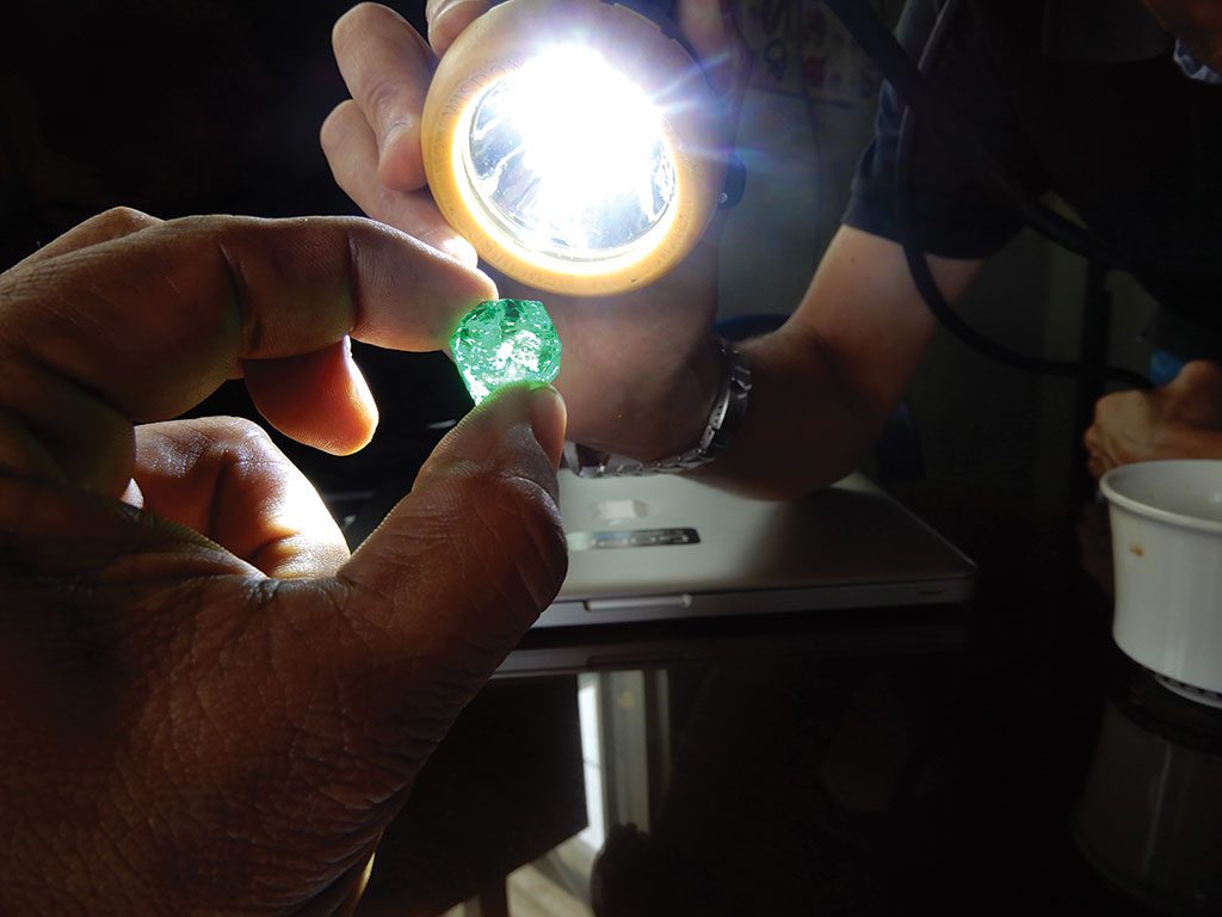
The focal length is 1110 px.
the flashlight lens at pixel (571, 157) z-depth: 35.5 cm.
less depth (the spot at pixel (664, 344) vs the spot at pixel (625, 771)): The spot at pixel (625, 771).
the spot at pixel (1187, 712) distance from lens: 39.9 cm.
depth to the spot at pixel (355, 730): 24.6 cm.
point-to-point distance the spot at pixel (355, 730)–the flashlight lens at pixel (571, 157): 19.5 cm.
